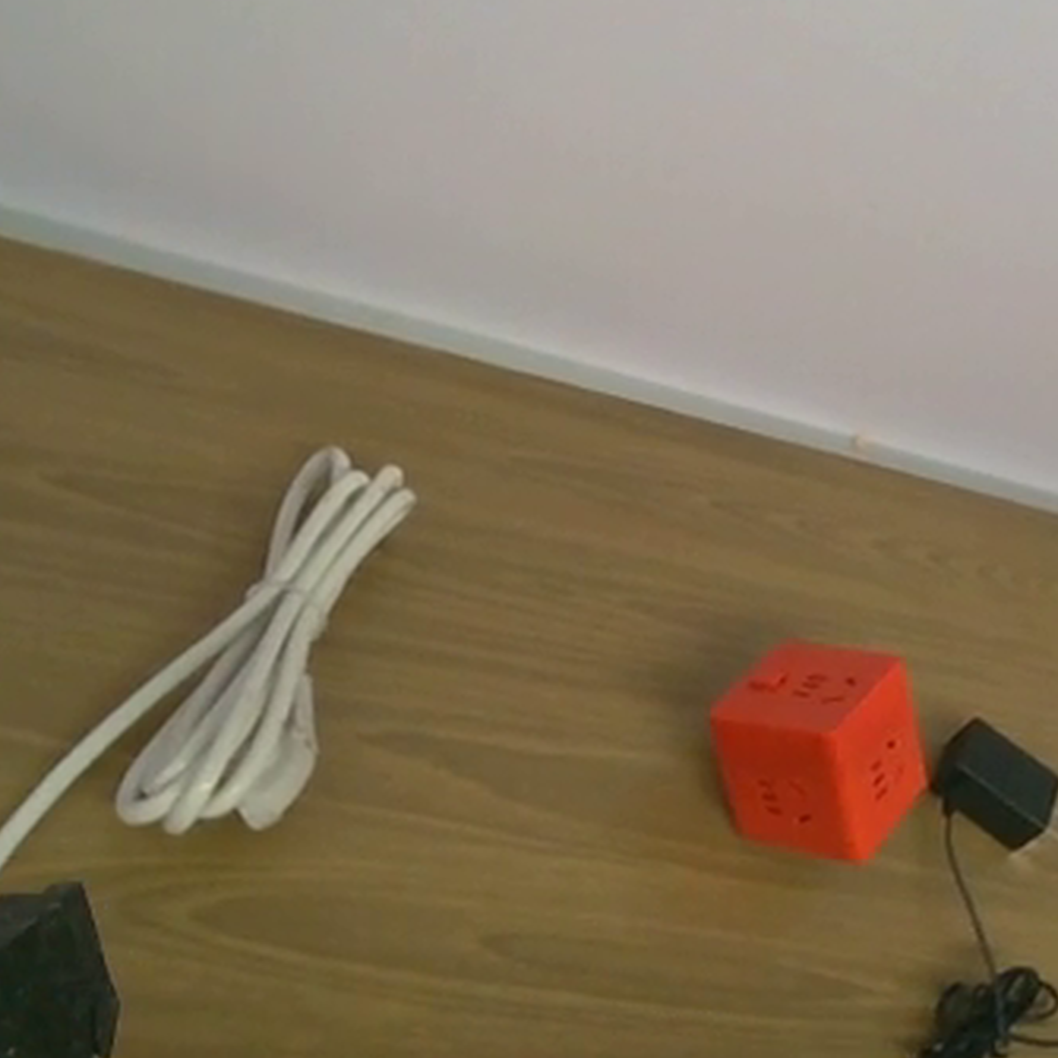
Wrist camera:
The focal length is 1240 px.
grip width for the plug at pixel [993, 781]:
5 centimetres
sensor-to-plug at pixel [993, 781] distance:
55 centimetres
